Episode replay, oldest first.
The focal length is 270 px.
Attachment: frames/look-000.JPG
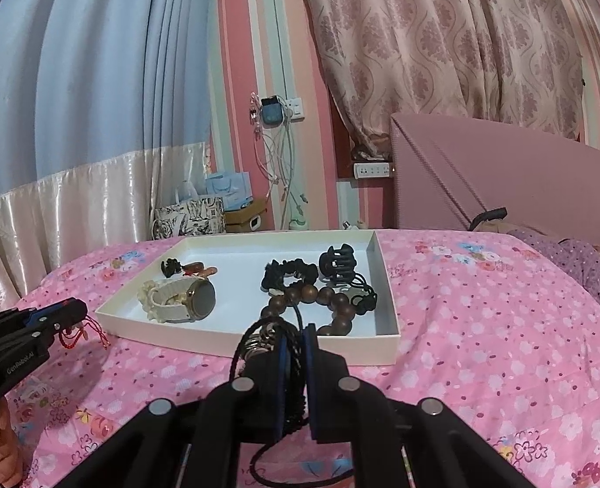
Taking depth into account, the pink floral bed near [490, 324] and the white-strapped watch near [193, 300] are 31 centimetres apart.
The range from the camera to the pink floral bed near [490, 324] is 21 centimetres.
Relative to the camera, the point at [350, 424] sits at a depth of 6 centimetres.
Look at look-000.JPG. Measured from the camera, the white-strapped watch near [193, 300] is 26 centimetres away.
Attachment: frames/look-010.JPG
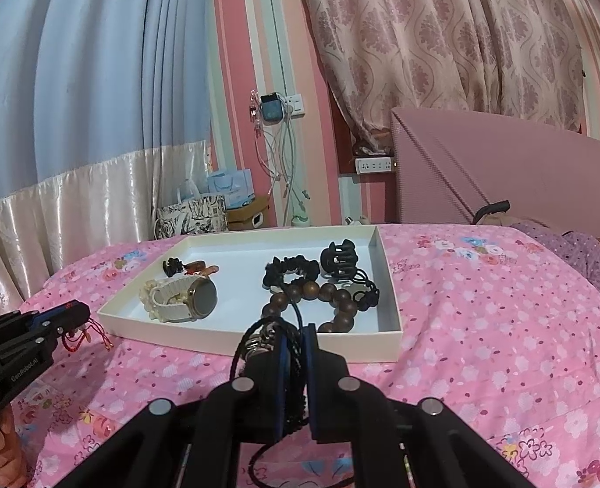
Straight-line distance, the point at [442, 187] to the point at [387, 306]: 83 centimetres.
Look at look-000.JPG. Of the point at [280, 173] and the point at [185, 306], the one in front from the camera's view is the point at [185, 306].
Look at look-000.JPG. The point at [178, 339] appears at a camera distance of 23 centimetres.
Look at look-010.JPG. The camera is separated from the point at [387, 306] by 24 centimetres.
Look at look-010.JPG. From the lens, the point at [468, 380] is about 15 centimetres away.
